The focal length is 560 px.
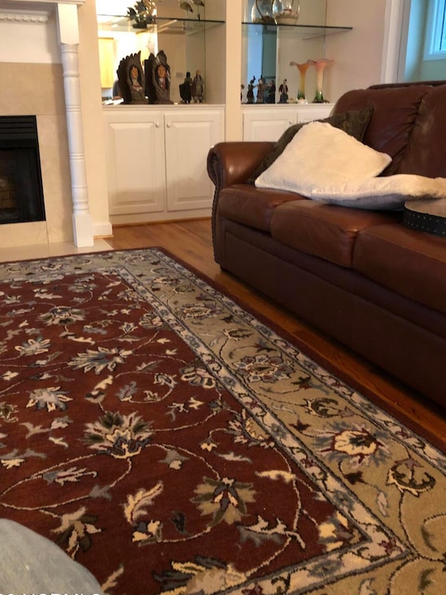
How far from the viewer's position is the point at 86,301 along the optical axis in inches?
101

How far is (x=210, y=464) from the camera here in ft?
4.62

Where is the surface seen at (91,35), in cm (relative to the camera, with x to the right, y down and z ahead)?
(-85, -170, 358)

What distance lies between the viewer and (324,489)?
132 cm

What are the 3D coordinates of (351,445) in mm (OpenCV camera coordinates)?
(342, 391, 1496)

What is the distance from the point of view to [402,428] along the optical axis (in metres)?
1.57

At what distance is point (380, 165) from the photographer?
244cm

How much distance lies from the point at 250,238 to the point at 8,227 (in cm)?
185

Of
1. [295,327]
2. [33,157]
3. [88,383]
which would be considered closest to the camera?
[88,383]

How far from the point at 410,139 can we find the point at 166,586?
2.07m

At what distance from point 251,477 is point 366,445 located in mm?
342

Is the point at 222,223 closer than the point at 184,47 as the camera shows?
Yes

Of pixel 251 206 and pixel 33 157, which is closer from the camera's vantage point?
pixel 251 206

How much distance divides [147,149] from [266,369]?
277cm

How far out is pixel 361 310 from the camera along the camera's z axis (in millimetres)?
1915

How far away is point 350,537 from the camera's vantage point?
1.17 m

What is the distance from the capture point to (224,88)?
4376mm

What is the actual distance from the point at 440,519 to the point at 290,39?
460 cm

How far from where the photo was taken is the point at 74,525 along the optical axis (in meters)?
1.21

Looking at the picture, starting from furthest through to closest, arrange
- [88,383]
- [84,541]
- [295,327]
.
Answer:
[295,327], [88,383], [84,541]

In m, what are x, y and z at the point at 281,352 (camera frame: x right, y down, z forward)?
(0.21, 0.20, 2.06)

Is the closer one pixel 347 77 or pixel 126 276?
pixel 126 276

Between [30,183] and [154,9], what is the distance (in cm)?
180
